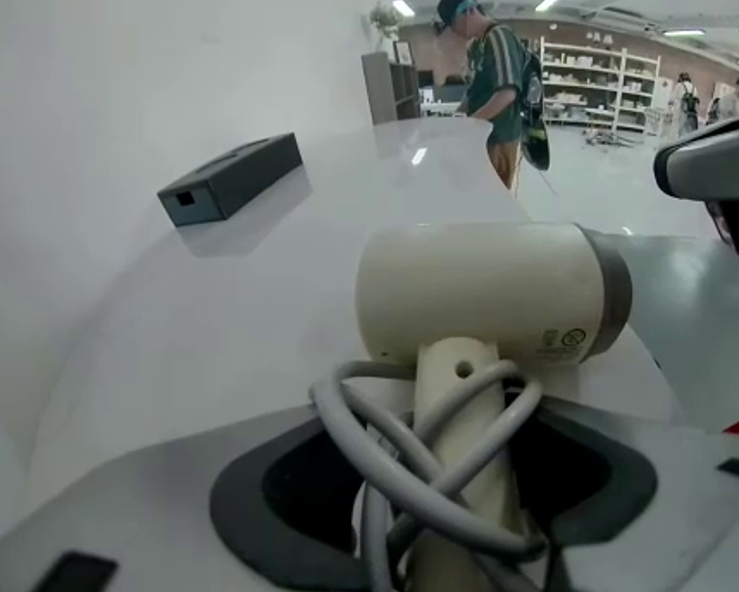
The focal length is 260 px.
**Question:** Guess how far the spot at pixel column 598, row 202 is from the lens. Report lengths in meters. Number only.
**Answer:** 1.61

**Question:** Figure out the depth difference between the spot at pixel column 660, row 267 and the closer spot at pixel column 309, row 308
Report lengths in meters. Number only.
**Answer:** 0.69

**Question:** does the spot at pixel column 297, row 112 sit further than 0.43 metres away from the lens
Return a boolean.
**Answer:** True

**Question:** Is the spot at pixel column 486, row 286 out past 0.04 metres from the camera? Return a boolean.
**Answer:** True

